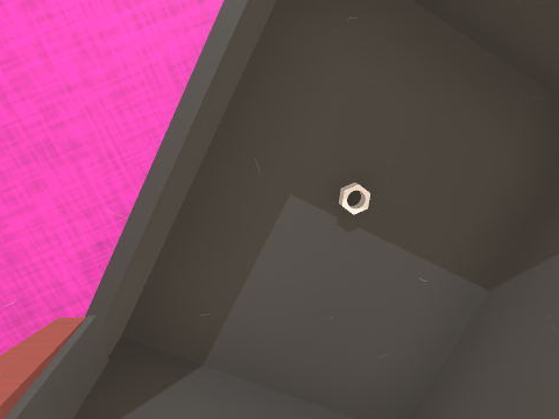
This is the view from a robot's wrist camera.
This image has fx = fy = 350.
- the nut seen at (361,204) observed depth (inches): 6.5
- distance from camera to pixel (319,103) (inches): 6.2
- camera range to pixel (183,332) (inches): 7.0
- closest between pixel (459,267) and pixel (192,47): pixel (192,47)
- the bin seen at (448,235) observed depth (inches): 7.0
